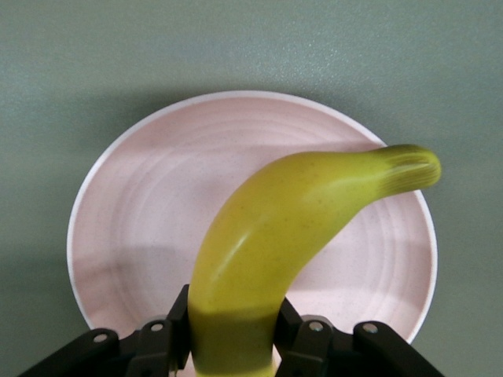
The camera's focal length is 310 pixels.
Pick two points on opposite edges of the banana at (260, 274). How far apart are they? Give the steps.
True size ≈ 10.7 cm
Endpoints: (192, 355), (365, 151)
Size in the image = √((365 - 192)² + (355 - 151)²) = 267 px
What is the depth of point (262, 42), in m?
0.151
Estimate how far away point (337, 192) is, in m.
0.110
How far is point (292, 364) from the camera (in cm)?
8.7
